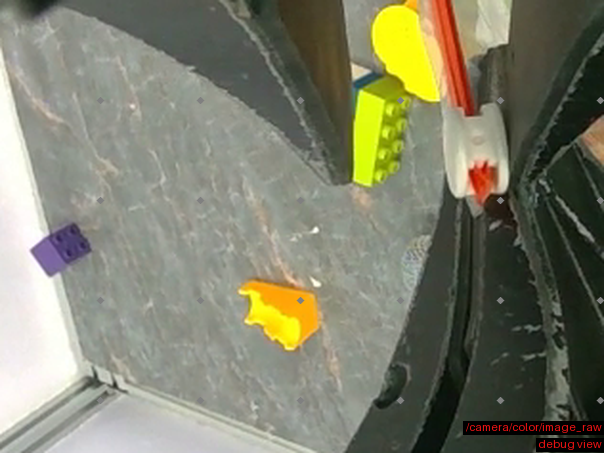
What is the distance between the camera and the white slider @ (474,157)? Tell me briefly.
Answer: Close to 13.9 centimeters.
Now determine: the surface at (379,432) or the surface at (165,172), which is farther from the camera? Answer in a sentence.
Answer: I think the surface at (165,172).
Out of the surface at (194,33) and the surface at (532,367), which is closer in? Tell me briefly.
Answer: The surface at (194,33), by the look of it.
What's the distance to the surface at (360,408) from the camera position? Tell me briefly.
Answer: Maybe 68.6 centimeters.
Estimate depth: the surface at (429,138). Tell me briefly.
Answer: Close to 53.7 centimeters.
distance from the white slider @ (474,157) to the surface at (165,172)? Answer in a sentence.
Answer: The distance is about 58.6 centimeters.
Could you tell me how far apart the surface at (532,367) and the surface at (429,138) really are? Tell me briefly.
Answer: approx 43.1 centimeters
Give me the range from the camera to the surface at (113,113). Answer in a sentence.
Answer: The surface at (113,113) sits about 71.5 centimeters away.
